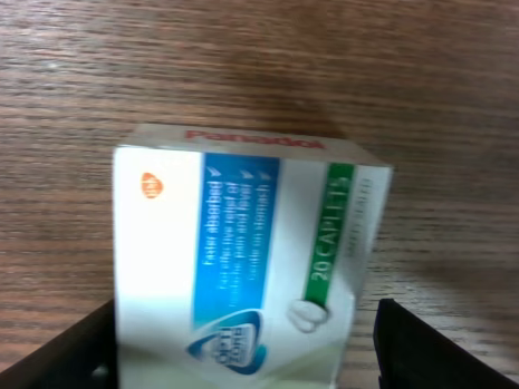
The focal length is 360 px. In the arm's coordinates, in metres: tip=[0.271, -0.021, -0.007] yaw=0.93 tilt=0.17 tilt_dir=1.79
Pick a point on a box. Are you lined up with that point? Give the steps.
Box: at (246, 244)
Going straight down, the gripper lands at: (252, 316)
Error right in the image ≈ -0.004 m
Error up in the image ≈ 0.030 m
Image right, in the arm's axes = (cos(yaw), sin(yaw)) = (cos(0.93), sin(0.93)) = (0.598, 0.802)
Image up, in the arm's axes = (-sin(yaw), cos(yaw)) = (-0.802, 0.598)
Move = error right × image right + error up × image up = -0.004 × (0.598, 0.802) + 0.030 × (-0.802, 0.598) = (-0.026, 0.015) m
New position = tip + move = (0.271, -0.021) + (-0.026, 0.015) = (0.245, -0.006) m
Distance to move = √((-0.026)² + 0.015²) = 0.030 m
Lined up (within 0.02 m)? 0.030 ≥ 0.02, so no
